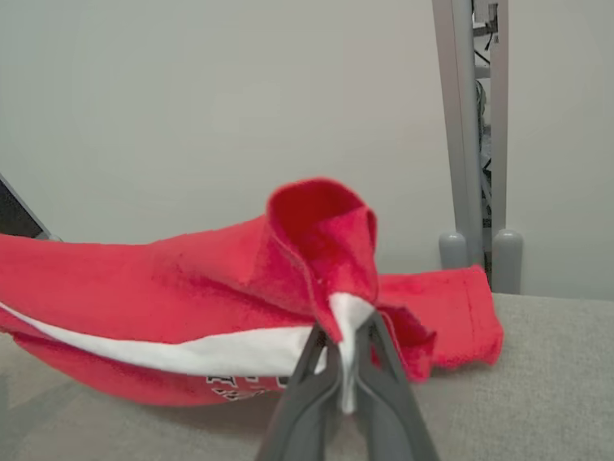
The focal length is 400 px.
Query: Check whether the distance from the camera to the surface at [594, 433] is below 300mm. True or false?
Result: True
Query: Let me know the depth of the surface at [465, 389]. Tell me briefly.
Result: From the lens, the surface at [465, 389] is about 21.0cm away.
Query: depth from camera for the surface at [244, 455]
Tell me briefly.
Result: From the viewpoint of this photo, the surface at [244, 455] is 21.4cm away.
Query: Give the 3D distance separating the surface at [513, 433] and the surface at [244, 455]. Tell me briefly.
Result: The direct distance between the surface at [513, 433] and the surface at [244, 455] works out to 14.5cm.
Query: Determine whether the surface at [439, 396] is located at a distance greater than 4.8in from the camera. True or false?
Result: True
